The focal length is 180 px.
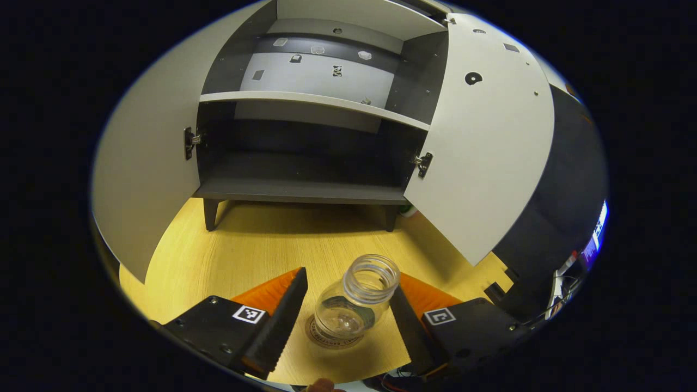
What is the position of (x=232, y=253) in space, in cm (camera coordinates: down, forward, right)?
(12.1, 27.0, -22.3)

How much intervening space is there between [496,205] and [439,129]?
0.192 meters

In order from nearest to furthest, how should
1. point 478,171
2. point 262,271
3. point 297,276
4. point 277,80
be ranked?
point 297,276, point 478,171, point 262,271, point 277,80

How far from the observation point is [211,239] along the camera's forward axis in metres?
0.276

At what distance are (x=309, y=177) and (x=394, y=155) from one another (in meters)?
0.234

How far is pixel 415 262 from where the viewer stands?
0.358m

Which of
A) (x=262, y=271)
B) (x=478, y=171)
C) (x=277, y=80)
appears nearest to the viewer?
(x=478, y=171)

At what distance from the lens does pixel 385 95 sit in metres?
0.463

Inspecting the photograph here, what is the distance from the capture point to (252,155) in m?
0.408

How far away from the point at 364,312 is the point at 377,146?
0.516 m

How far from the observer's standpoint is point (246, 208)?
39.0 cm

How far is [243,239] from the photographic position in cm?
30.8

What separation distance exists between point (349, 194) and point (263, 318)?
28.7 cm

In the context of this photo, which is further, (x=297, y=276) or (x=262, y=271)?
(x=262, y=271)

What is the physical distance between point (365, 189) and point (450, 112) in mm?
252

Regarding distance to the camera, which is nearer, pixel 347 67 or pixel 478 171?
pixel 478 171

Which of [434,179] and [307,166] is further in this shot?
[307,166]

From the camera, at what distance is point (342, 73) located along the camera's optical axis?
0.393m

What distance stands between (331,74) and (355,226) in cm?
50.5

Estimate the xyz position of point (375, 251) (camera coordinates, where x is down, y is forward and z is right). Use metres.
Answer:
(0.133, 0.368, 0.062)

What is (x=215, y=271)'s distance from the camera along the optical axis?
8.72 inches

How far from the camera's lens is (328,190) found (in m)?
0.329

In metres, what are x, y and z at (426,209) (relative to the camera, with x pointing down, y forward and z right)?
(0.022, 0.308, 0.150)
